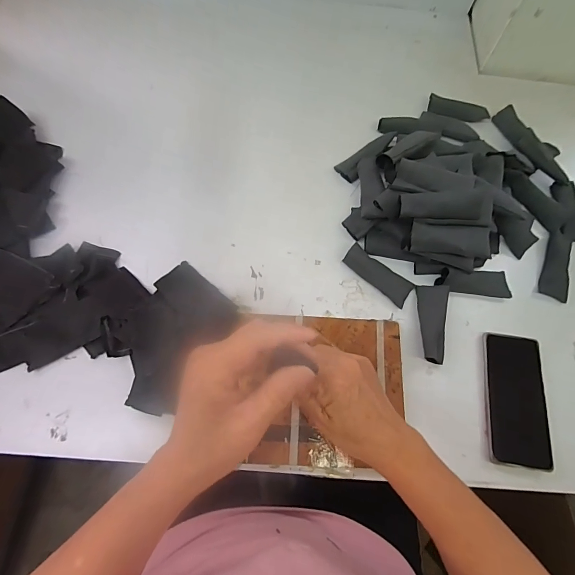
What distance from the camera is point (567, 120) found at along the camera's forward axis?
2.061 feet

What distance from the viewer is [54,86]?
59.4cm

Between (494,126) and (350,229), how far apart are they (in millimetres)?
346

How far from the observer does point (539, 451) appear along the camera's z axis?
1.371 feet

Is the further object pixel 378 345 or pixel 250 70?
pixel 250 70

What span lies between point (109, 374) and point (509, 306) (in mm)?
555

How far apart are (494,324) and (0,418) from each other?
64.0 cm

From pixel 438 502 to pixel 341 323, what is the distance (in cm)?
22.8

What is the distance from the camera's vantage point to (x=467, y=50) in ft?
2.156

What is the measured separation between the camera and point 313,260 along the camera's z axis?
0.497 metres

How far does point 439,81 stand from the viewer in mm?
614

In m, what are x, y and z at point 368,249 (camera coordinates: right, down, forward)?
(0.122, -0.056, 0.496)

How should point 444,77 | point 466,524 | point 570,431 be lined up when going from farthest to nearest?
point 444,77
point 570,431
point 466,524

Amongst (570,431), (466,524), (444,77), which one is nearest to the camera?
(466,524)

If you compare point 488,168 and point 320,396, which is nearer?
point 320,396

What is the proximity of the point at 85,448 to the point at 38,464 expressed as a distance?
2.573 ft

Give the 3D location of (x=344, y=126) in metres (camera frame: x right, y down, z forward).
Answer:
(0.100, -0.278, 0.577)

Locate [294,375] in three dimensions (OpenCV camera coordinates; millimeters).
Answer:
(5, 53, 204)

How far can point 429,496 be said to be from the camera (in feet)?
0.893

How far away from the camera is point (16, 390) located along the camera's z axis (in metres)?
0.426

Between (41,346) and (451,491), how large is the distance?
1.582 feet

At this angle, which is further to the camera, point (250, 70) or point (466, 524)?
point (250, 70)

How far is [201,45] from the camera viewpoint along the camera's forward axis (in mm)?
656
